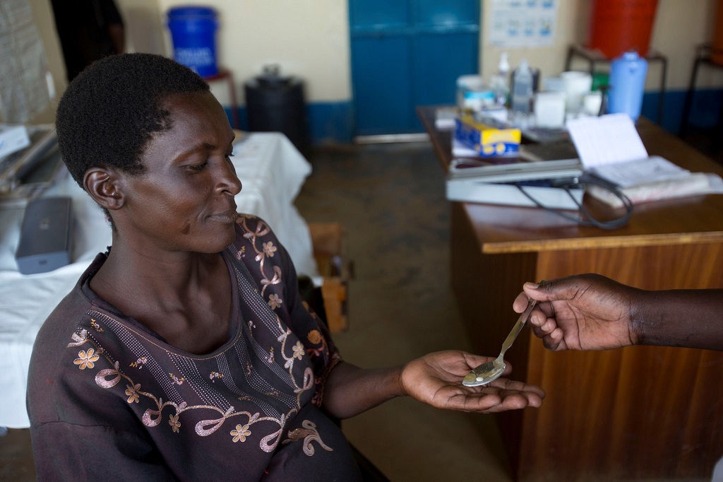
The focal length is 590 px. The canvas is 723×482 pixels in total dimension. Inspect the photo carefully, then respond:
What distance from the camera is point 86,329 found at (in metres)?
0.90

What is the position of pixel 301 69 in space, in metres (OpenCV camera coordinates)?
(-0.53, -1.53, 5.32)

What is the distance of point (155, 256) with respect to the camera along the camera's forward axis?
40.9 inches

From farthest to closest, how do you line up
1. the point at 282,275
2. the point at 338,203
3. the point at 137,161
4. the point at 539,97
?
1. the point at 338,203
2. the point at 539,97
3. the point at 282,275
4. the point at 137,161

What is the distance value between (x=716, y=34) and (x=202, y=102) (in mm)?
4834

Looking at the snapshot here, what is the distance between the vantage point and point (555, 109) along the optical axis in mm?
2350

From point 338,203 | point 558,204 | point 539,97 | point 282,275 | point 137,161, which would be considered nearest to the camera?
point 137,161

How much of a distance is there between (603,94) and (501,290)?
0.97 metres

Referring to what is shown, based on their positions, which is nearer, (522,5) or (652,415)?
(652,415)

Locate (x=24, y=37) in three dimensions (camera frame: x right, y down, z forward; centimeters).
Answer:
(-157, -95, 276)

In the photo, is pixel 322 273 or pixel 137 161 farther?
pixel 322 273

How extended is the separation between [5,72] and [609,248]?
2.52m

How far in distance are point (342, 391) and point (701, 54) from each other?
16.7 ft

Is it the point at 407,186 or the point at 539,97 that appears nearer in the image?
the point at 539,97

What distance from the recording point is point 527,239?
1.52m

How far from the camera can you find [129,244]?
40.0 inches

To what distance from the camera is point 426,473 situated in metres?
1.98

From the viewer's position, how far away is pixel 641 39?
14.6 ft

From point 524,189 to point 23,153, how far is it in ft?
5.31

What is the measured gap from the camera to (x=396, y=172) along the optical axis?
16.1 ft

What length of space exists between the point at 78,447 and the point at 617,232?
1.30 meters

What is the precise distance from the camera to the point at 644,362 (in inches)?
67.8

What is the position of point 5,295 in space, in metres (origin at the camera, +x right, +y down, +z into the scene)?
(-0.84, 0.13, 1.40)
